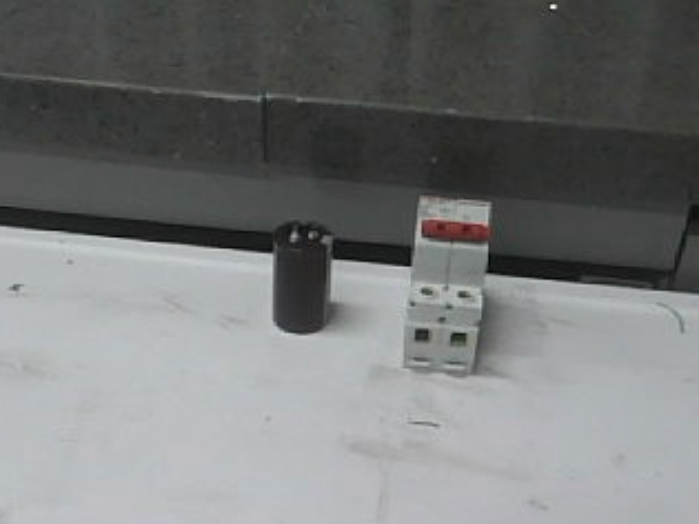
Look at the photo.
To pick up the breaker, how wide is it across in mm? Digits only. 34
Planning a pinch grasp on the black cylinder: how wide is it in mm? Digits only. 28
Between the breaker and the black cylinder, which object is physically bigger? breaker
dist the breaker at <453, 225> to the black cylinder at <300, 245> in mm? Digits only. 76
